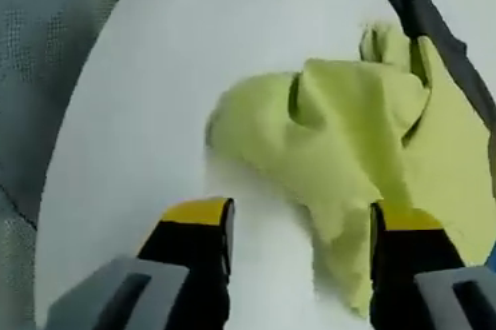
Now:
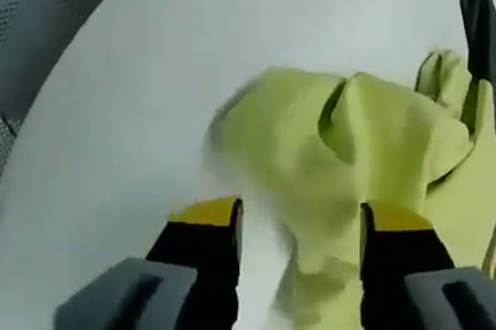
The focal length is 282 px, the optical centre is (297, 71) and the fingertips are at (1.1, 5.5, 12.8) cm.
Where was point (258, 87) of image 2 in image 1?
[232, 98]
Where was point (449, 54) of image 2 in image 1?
[380, 24]
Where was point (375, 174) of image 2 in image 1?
[350, 137]
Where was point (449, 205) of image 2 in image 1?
[432, 148]
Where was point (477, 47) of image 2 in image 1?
[405, 11]
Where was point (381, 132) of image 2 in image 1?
[343, 102]
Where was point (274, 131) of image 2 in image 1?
[257, 128]
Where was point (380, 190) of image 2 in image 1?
[359, 150]
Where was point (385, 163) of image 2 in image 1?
[355, 126]
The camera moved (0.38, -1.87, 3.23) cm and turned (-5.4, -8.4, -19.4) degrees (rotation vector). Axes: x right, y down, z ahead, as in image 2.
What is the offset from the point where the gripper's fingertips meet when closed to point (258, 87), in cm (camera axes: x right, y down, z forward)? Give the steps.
Match in image 1: (232, 98)
Lens distortion: small
Without the rotation = (232, 98) rotated by (5.4, 8.4, 19.4) degrees = (273, 56)
Shift in y = 56 - 87 = -31 px
Pixels from centre = 56 - 71 = -15 px
Depth = (focal length × move down - pixels from centre × move ahead) / shift = (282 × (-1.87) - (-15) × 3.23) / (-31) = (-527.34 - (-48.45)) / (-31) = -478.89 / (-31) = 15.4 cm
Right of the camera = (x - centre x) × depth / focal length = (258 - 297) × 15.4 / 282 = -2.1 cm
Down from the camera = (y - centre y) × depth / focal length = (87 - 71) × 15.4 / 282 = 0.9 cm
From the fingertips = (right, down, depth) - fingertips = (-2.1, 0.9, 15.4) - (1.1, 5.5, 12.8) = (-3.2, -4.6, 2.6) cm
Between the fingers? no
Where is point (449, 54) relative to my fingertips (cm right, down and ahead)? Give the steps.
Match in image 1: (380, 24)
Lens distortion: too large to triangulate
Depth ≈ 23.8 cm
Right of the camera ≈ 14.3 cm
Down from the camera ≈ -1.6 cm
From the fingertips = (right, down, depth) - fingertips = (14.3, -1.6, 23.8) - (1.1, 5.5, 12.8) = (13.2, -7.1, 11.0) cm
Between the fingers? no
